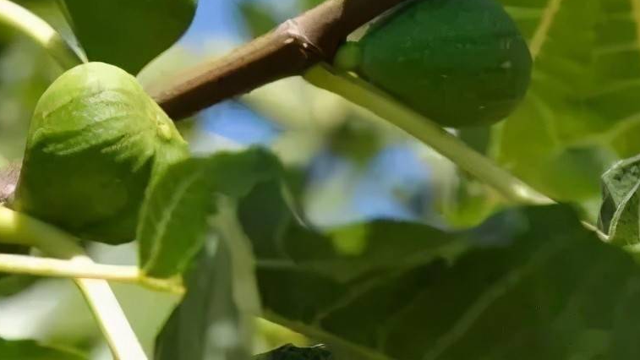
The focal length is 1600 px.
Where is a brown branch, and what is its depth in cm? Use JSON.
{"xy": [322, 25], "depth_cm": 38.6}
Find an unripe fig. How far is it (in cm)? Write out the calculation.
Position in the image: (447, 55)
Endpoints: (344, 46), (530, 68)
Span in the image = √((530 − 344)² + (68 − 46)²) = 187 px
Actual span ≈ 4.4 cm
Distance from the camera = focal length × actual span ÷ span in the image = 1600 × 4.4 ÷ 187 = 37.6 cm
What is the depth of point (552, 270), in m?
0.32
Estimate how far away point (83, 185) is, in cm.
35.5
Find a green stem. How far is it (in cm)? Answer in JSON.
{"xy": [37, 267], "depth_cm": 34.7}
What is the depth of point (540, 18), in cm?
49.9
